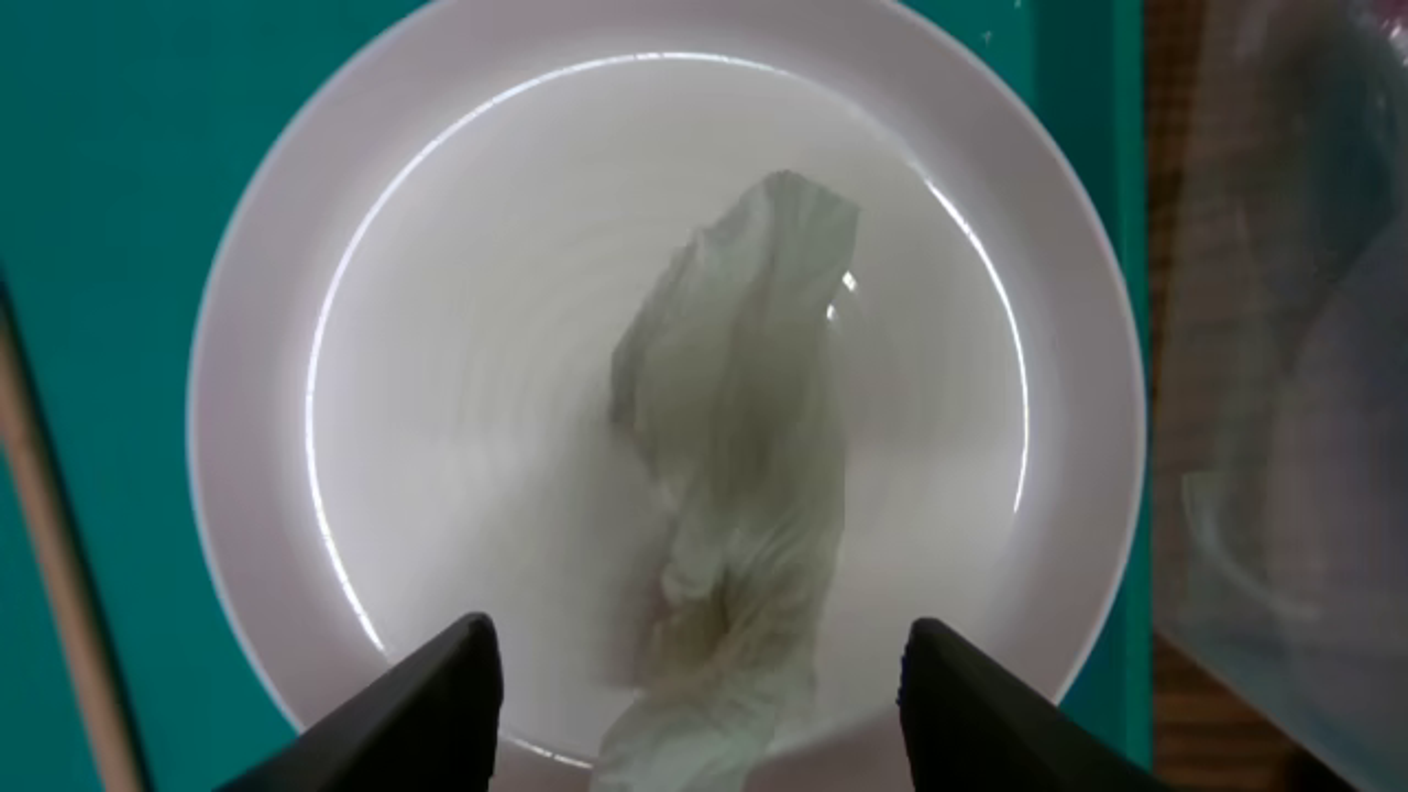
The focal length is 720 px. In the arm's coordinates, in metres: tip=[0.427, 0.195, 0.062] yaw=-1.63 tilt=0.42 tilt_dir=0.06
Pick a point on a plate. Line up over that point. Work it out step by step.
Plate: pixel (487, 185)
Going straight down, the gripper lands at: (711, 563)
Gap right in the picture ≈ -0.048 m
Gap up in the picture ≈ 0.077 m
Picture right, in the arm's axes = (cos(yaw), sin(yaw)) = (cos(-1.63), sin(-1.63)) = (-0.059, -0.998)
Picture up, in the arm's axes = (-sin(yaw), cos(yaw)) = (0.998, -0.059)
Move = gap right × picture right + gap up × picture up = -0.048 × (-0.059, -0.998) + 0.077 × (0.998, -0.059) = (0.080, 0.043) m
Target = tip + move = (0.427, 0.195) + (0.080, 0.043) = (0.507, 0.238) m
Length of the move = √(0.080² + 0.043²) = 0.091 m
Lined up to begin with (within 0.02 m)? 0.091 ≥ 0.02, so no
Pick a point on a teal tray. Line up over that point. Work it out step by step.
Teal tray: pixel (155, 86)
Going straight down, the gripper lands at: (711, 563)
Gap right in the picture ≈ -0.134 m
Gap up in the picture ≈ 0.106 m
Picture right, in the arm's axes = (cos(yaw), sin(yaw)) = (cos(-1.63), sin(-1.63)) = (-0.059, -0.998)
Picture up, in the arm's axes = (-sin(yaw), cos(yaw)) = (0.998, -0.059)
Move = gap right × picture right + gap up × picture up = -0.134 × (-0.059, -0.998) + 0.106 × (0.998, -0.059) = (0.114, 0.127) m
Target = tip + move = (0.427, 0.195) + (0.114, 0.127) = (0.541, 0.322) m
Length of the move = √(0.114² + 0.127²) = 0.171 m
Lined up to begin with (within 0.02 m)? 0.171 ≥ 0.02, so no
